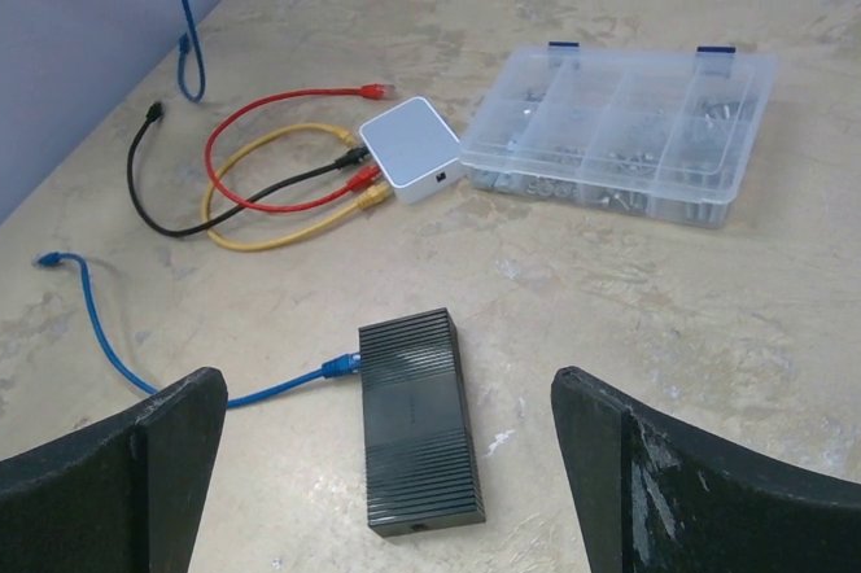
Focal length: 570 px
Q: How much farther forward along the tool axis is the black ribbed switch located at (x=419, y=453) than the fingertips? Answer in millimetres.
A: approximately 93 millimetres
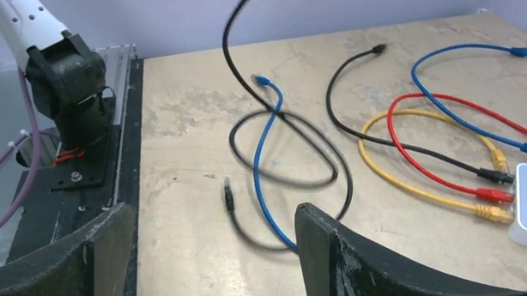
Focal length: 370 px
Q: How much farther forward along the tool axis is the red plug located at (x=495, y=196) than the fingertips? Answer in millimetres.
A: approximately 173 millimetres
